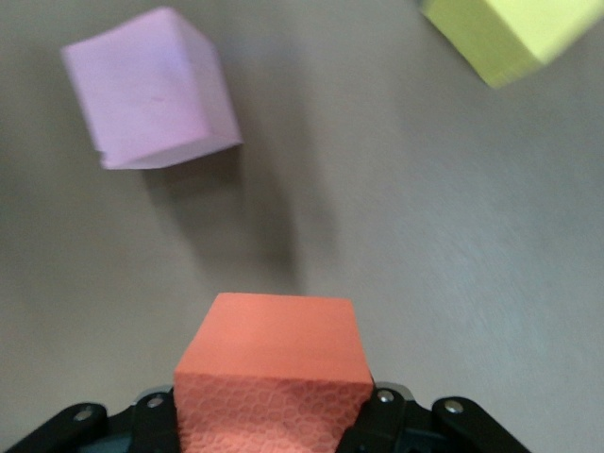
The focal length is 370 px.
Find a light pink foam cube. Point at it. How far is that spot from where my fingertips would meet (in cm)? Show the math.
Where the fingertips would meet: at (280, 360), depth ≈ 16.4 cm
Light pink foam cube: at (147, 79), depth ≈ 17.7 cm
Forward = object depth - fingertip depth = 17.7 - 16.4 = 1.3 cm
Right of the fingertips ≈ -6.5 cm
Down from the fingertips ≈ -13.2 cm
Total distance = √(forward² + right² + down²) = √(1.3² + (-6.5)² + (-13.2)²) = 14.8 cm
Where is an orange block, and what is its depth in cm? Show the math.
Location: (274, 377)
Edge pixels: (175, 373), (369, 373)
Apparent span = 369 - 175 = 194 px
Physical span ≈ 5.8 cm
Distance = focal length · physical span / apparent span = 370 · 5.8 / 194 = 11.1 cm
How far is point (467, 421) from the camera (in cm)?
9.9
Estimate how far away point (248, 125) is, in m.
0.233
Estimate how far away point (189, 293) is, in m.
0.262
